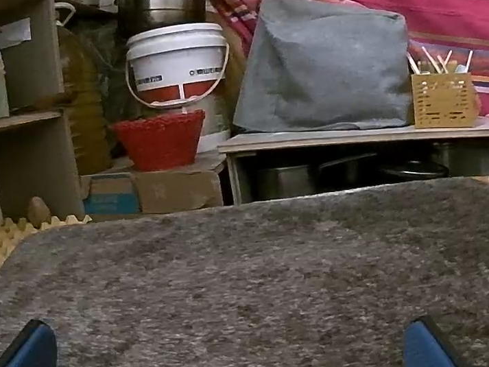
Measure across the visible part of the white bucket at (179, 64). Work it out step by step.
Real span ~ 29.7 cm
Edges: (128, 73), (227, 58)
Span in the image = sqrt((227 - 128)**2 + (73 - 58)**2) = 100 px
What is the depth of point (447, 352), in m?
0.086
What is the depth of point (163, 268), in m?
0.469
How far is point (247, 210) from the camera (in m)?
0.608
